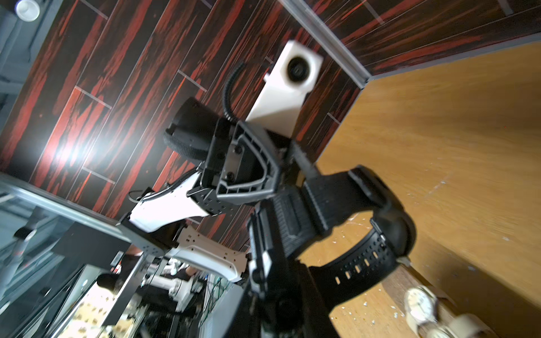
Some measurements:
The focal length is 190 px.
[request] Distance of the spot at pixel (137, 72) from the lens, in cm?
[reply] About 64.3cm.
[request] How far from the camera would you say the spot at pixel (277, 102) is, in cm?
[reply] I'd estimate 17.0cm.
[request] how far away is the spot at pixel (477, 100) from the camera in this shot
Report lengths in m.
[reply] It's roughly 0.374m from the lens.
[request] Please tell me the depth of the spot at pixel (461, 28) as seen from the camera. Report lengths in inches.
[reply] About 16.7in.
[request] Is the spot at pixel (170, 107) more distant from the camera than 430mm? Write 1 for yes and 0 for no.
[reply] 1
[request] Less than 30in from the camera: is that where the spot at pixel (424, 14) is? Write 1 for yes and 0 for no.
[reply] 1
